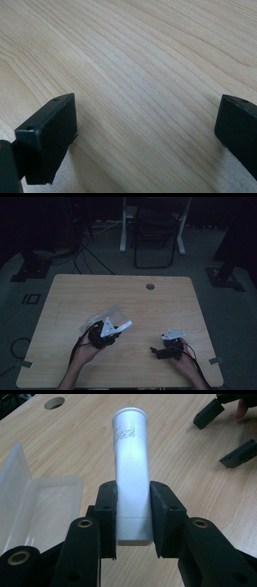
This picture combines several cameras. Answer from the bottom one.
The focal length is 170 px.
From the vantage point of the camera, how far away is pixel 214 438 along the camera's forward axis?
0.26 m

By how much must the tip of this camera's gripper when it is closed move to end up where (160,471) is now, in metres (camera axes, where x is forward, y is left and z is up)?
(0.130, -0.043, 0.034)

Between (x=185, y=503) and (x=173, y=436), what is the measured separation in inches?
4.70

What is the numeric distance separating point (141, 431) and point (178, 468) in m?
0.13

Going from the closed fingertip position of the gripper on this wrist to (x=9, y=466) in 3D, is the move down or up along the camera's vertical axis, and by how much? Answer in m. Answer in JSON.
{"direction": "up", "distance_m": 0.031}

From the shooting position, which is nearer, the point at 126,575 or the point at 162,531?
the point at 162,531

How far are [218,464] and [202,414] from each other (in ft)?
0.26

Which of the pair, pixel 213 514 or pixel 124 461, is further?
pixel 213 514

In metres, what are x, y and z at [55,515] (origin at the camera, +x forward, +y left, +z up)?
(0.225, 0.097, -0.034)

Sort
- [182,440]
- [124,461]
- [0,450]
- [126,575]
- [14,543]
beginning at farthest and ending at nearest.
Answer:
[0,450] > [182,440] > [14,543] > [126,575] > [124,461]

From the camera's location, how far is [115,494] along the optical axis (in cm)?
9.2

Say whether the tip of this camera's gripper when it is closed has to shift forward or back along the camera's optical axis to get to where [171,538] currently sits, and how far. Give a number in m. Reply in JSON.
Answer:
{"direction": "back", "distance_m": 0.034}

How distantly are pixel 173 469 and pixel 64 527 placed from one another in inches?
6.41

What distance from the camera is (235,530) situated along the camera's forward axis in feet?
0.63

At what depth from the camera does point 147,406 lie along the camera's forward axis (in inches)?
12.94

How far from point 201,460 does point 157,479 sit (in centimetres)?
6.7

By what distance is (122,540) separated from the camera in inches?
3.53

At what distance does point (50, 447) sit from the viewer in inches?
11.87

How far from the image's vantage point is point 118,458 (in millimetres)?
111

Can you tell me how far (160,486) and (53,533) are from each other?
0.17m

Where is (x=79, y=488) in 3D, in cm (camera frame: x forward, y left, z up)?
(24.4, 7.0, 0.3)

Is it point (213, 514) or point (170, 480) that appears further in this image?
point (170, 480)

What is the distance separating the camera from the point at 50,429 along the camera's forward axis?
1.087ft

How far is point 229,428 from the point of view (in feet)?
0.89

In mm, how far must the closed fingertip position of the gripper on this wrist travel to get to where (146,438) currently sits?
49

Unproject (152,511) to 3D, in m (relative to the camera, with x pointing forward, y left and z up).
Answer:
(0.097, -0.013, -0.012)

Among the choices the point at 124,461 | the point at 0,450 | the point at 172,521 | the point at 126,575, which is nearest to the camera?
the point at 172,521
